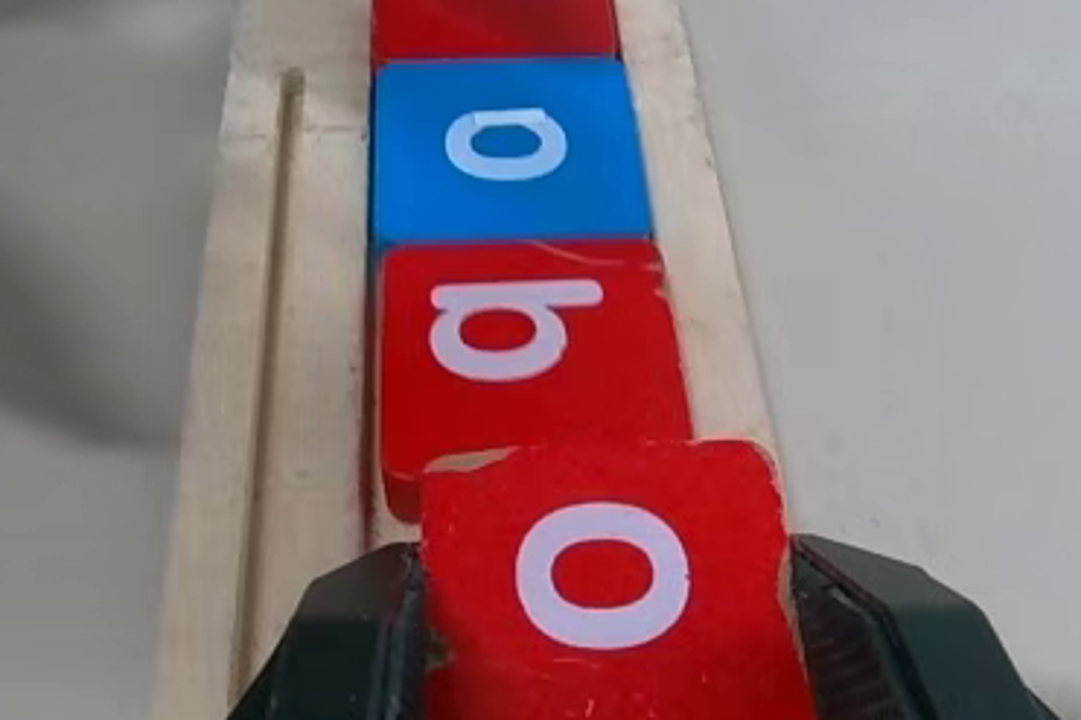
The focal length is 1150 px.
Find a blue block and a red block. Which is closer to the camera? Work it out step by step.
Blue block: pixel (490, 153), depth ≈ 13.0 cm
Red block: pixel (619, 663), depth ≈ 9.0 cm
Comparison: 9.0 < 13.0
Closer to the camera: red block
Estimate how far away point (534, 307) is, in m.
0.12
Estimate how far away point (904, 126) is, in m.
0.15
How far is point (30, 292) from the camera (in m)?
0.14
